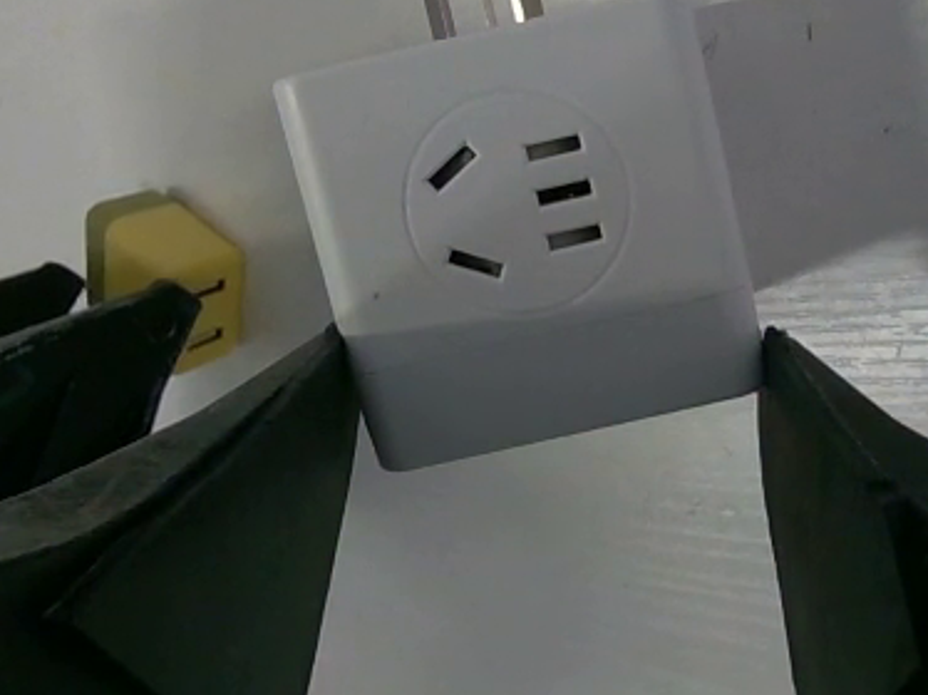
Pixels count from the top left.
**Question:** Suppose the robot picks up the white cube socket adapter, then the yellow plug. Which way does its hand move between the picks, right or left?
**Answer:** left

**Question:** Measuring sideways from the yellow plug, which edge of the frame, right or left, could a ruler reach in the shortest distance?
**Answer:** left

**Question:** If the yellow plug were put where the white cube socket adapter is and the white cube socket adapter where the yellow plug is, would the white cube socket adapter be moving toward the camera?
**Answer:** no

